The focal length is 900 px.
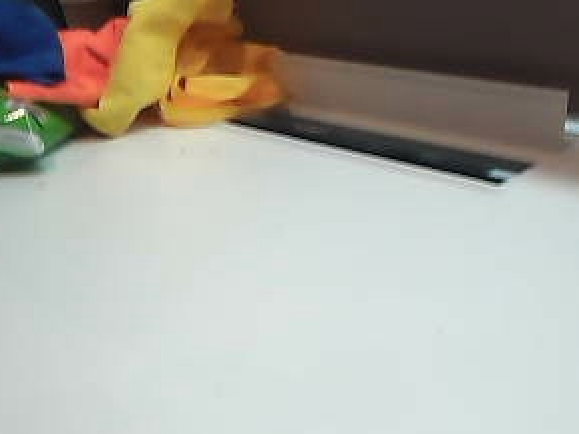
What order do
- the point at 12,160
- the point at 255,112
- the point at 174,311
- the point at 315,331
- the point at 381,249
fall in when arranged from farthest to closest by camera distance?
the point at 255,112, the point at 12,160, the point at 381,249, the point at 174,311, the point at 315,331

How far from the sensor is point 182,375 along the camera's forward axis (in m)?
0.512

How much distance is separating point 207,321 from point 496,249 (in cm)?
20.5

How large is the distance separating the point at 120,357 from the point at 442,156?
384 mm

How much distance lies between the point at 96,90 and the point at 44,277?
34.9 cm

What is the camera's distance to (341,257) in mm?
636

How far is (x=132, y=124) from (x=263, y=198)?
0.297 m

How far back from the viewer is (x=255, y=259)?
0.647 meters

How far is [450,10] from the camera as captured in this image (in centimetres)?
84.0

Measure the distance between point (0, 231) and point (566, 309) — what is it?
45.6 centimetres

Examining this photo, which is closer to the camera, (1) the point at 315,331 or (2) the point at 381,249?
(1) the point at 315,331

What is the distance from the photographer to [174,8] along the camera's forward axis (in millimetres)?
976

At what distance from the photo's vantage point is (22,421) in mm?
484

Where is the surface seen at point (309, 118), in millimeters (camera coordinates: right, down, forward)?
(21, -103, 950)

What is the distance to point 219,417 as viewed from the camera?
0.469 m

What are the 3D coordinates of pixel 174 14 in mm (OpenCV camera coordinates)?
(-122, -214, 977)

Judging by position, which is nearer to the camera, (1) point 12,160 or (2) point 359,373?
(2) point 359,373

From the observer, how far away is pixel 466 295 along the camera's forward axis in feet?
1.849

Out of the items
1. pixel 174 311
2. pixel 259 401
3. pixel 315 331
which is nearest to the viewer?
pixel 259 401

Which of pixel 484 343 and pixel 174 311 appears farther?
pixel 174 311

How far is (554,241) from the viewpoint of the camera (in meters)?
0.624

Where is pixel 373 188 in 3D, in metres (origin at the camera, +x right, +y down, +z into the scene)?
(0.070, -0.024, 0.753)

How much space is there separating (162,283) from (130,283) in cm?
2.4
